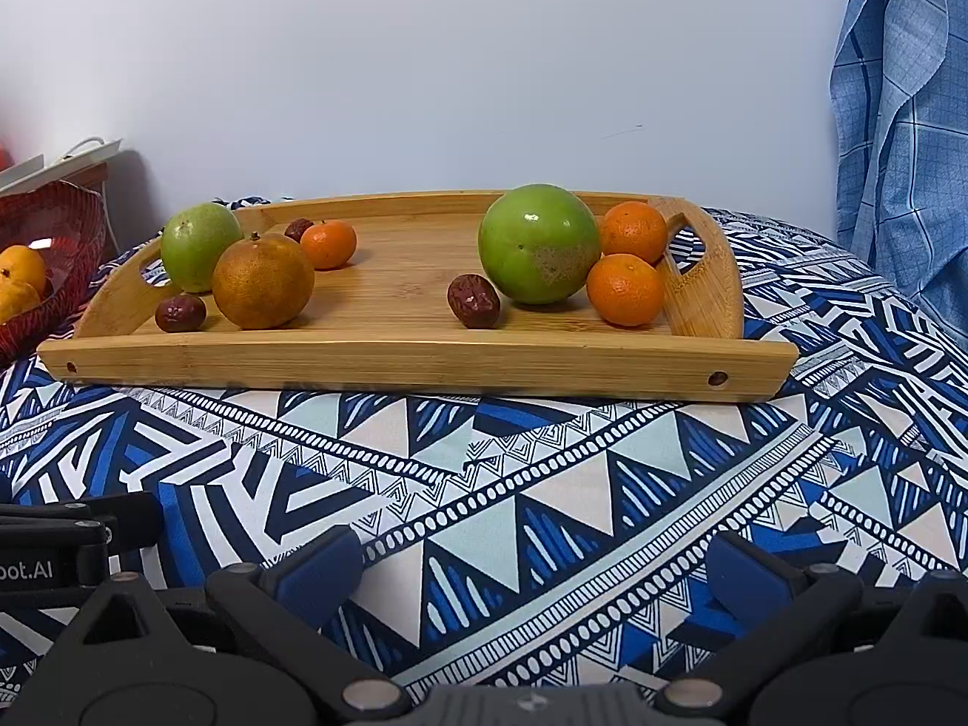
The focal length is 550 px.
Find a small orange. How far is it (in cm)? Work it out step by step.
Position in the image: (625, 290)
Endpoints: (587, 290), (663, 290)
Apparent span = 663 - 587 = 76 px
Real span: about 3.4 cm
Distance = focal length * real span / apparent span = 550 * 3.4 / 76 = 24.6 cm
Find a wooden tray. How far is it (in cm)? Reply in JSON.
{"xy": [403, 260], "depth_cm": 32.8}
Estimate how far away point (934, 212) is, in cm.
43.3
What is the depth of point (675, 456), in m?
0.192
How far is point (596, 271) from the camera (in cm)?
24.5
